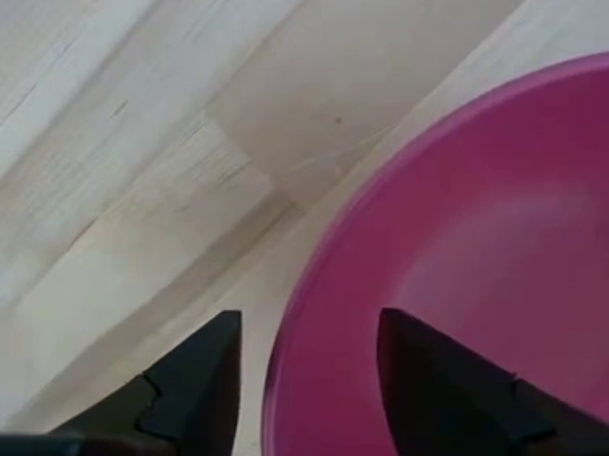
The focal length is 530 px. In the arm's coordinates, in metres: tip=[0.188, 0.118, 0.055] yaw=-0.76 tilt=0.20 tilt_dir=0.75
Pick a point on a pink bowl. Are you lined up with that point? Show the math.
Pink bowl: at (561, 228)
Spot straight below the gripper: (289, 266)
Error right in the image ≈ 0.075 m
Error up in the image ≈ 0.016 m
Image right, in the arm's axes = (cos(yaw), sin(yaw)) = (cos(-0.76), sin(-0.76)) = (0.725, -0.689)
Image up, in the arm's axes = (-sin(yaw), cos(yaw)) = (0.689, 0.725)
Move = error right × image right + error up × image up = 0.075 × (0.725, -0.689) + 0.016 × (0.689, 0.725) = (0.065, -0.040) m
Target = tip + move = (0.188, 0.118) + (0.065, -0.040) = (0.253, 0.078) m
Distance to move = √(0.065² + (-0.040)²) = 0.076 m
Lined up (within 0.02 m)? 0.076 ≥ 0.02, so no
